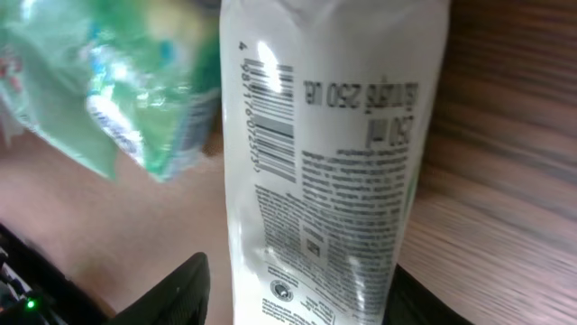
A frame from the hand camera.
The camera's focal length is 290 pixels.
Along its own axes, the gripper should go toward the barcode near (271, 77) by 0.1 inches left and 2.4 inches up.
The white pouch near (331, 61) lies roughly 2.6 inches from the fingertips.
